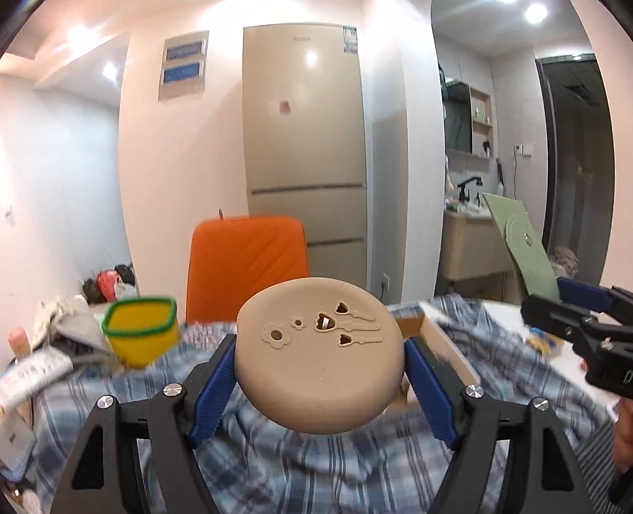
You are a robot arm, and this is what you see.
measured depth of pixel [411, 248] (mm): 1302
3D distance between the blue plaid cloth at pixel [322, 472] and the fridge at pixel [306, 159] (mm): 1024
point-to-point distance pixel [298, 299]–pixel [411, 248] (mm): 1291
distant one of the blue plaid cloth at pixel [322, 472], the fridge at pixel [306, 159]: fridge
